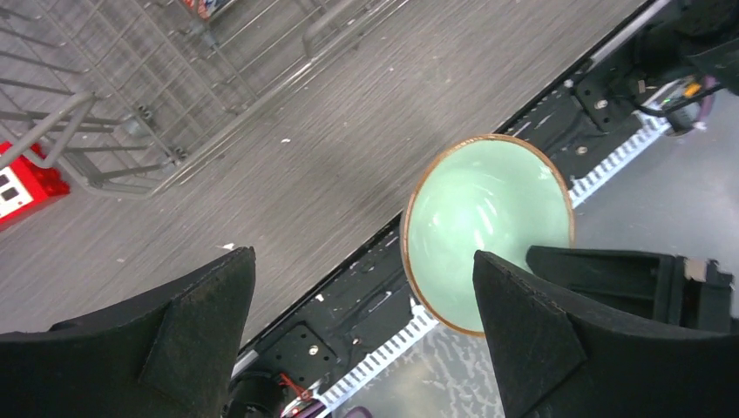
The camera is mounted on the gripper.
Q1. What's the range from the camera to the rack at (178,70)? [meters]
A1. About 0.393 meters.

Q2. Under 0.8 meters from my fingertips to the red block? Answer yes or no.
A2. Yes.

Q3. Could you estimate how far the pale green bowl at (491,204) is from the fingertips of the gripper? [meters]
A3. About 0.135 meters.

